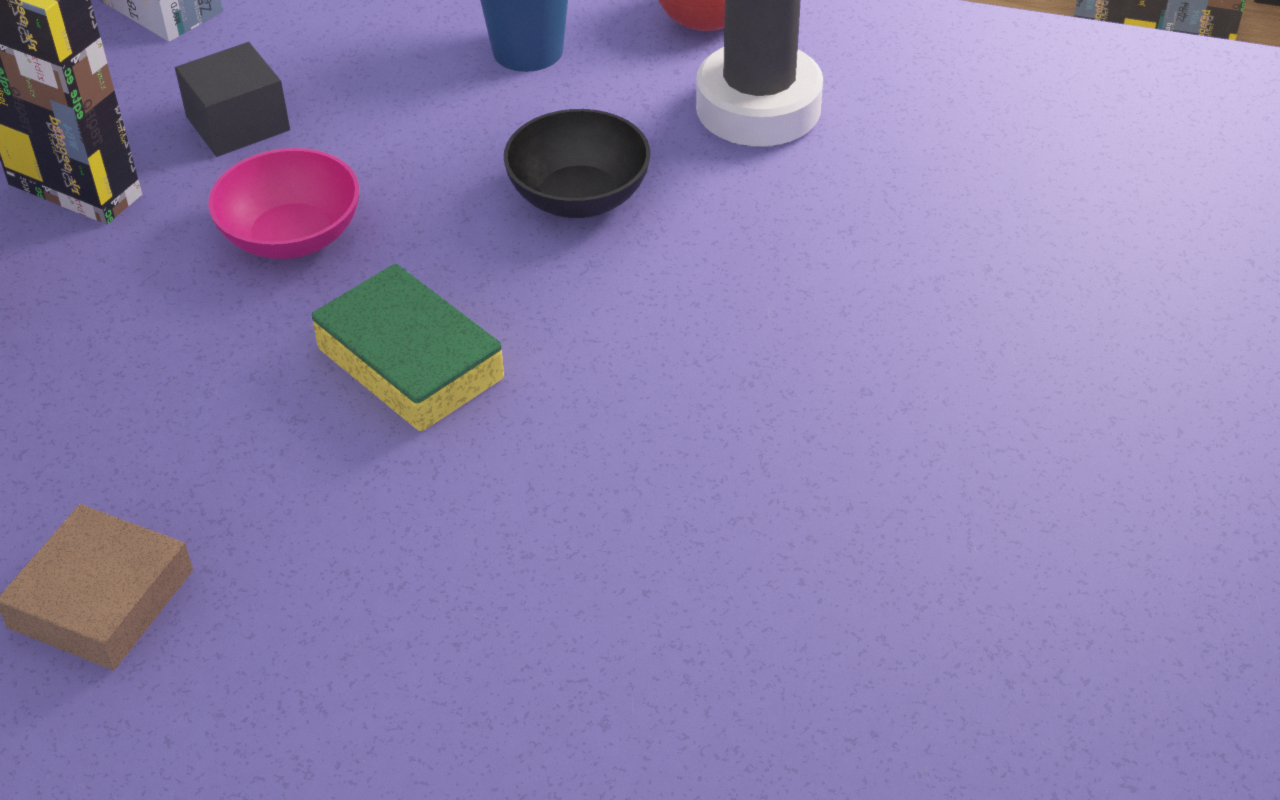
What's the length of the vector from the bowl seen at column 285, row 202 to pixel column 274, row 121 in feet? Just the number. 0.3
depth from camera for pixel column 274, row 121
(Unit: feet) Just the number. 4.5
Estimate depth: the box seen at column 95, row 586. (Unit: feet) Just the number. 3.5
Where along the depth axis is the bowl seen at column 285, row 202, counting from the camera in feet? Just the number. 4.4
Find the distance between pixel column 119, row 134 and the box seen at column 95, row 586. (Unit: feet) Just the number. 1.3
